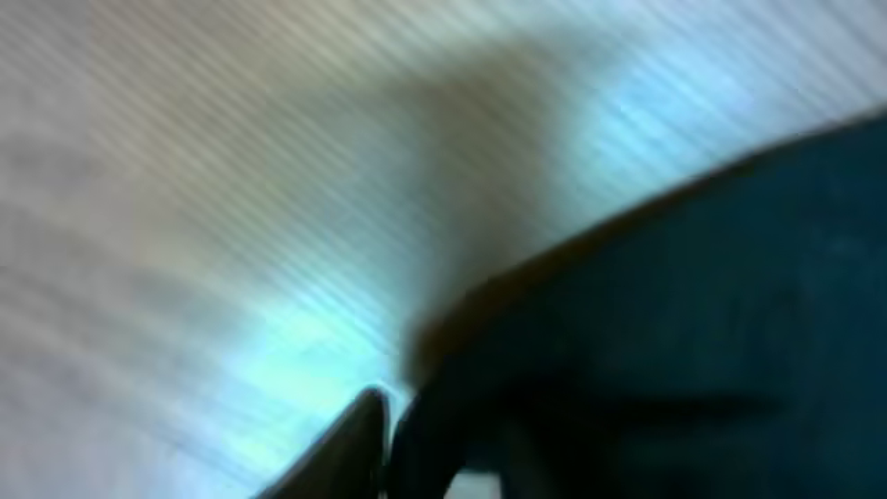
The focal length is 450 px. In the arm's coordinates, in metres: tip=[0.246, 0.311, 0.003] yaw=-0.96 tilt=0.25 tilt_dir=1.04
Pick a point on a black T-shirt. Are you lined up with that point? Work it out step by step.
Black T-shirt: pixel (665, 345)
Where the gripper would land: (441, 400)
Gap right in the image ≈ 0.047 m
Gap up in the image ≈ 0.015 m
Image right, in the arm's axes = (cos(yaw), sin(yaw)) = (cos(-0.96), sin(-0.96)) = (0.574, -0.819)
Image up, in the arm's axes = (-sin(yaw), cos(yaw)) = (0.819, 0.574)
Move = gap right × image right + gap up × image up = 0.047 × (0.574, -0.819) + 0.015 × (0.819, 0.574) = (0.039, -0.030) m
Target = tip + move = (0.246, 0.311) + (0.039, -0.030) = (0.285, 0.281) m
Distance to move = √(0.039² + (-0.030)²) = 0.049 m
Lined up (within 0.02 m)? 0.049 ≥ 0.02, so no
